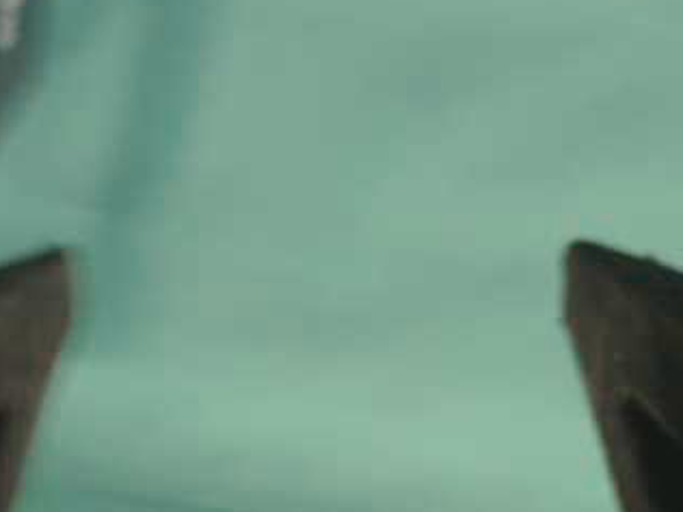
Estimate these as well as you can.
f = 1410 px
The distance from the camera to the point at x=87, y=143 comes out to 40 cm.
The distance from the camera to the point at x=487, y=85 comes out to 38 cm.
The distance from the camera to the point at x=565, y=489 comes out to 44 cm.
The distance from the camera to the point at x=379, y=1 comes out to 37 cm.
